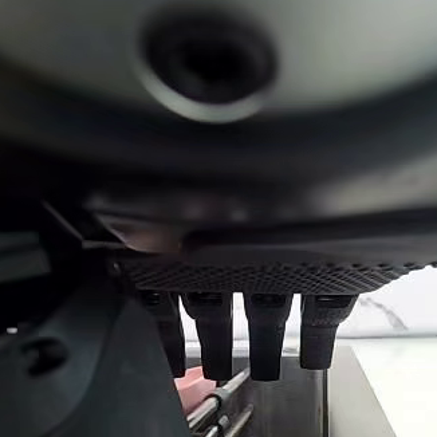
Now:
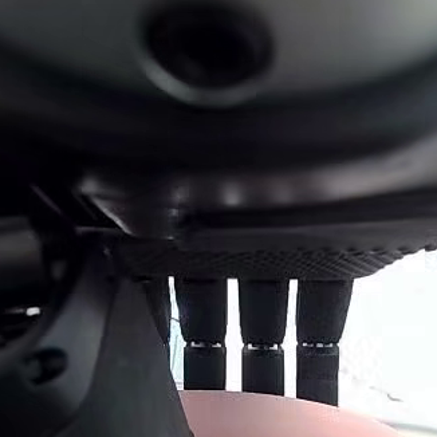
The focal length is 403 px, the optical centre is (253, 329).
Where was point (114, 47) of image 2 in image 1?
on the gripper
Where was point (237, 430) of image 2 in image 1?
hidden
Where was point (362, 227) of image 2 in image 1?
on the gripper
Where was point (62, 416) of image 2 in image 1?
on the gripper
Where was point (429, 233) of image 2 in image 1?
on the gripper
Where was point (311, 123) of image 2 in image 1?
on the gripper
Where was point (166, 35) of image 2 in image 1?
on the gripper
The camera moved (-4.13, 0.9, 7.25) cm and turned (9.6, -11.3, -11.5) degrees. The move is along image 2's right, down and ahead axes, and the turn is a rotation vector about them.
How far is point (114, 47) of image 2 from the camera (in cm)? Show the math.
Match in image 1: it moves with the camera, so can't triangulate
Depth by eye ≈ 4.5 cm
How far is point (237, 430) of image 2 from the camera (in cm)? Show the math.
Match in image 1: hidden, so can't triangulate
Depth by eye ≈ 12.1 cm
